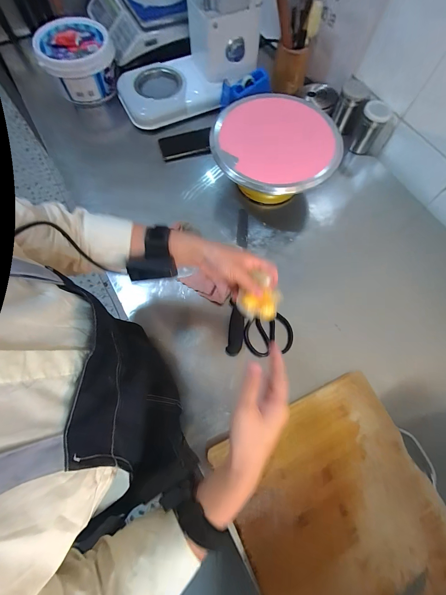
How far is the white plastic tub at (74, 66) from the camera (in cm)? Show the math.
Edge pixels: (77, 16), (77, 104)
True size ≈ 24.9 cm
Size in pixels = 104 - 16 = 88 px
Focal length ≈ 270 px
Depth = focal length · true size / size in pixels = 270 · 24.9 / 88 = 76.4 cm
